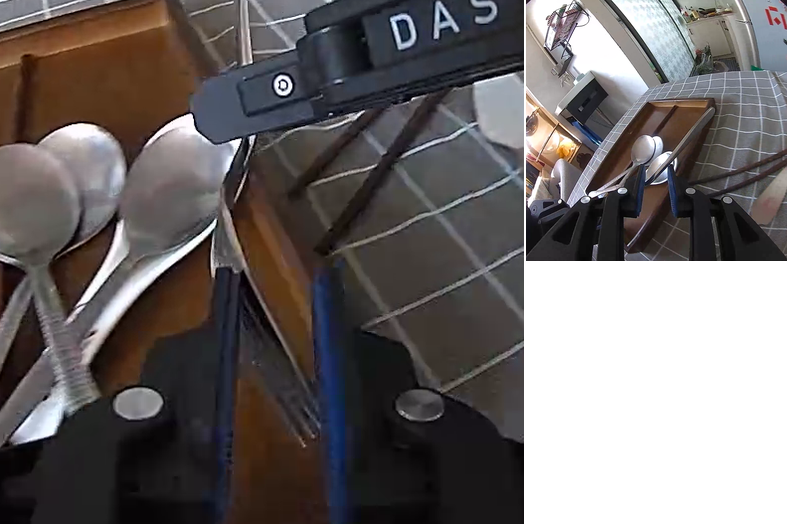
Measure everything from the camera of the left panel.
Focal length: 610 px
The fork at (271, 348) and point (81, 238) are 10 cm apart.
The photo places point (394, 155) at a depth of 25 cm.
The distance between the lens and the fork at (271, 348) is 15 cm.
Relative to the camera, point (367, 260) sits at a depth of 22 cm.
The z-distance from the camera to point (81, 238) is 21 cm.
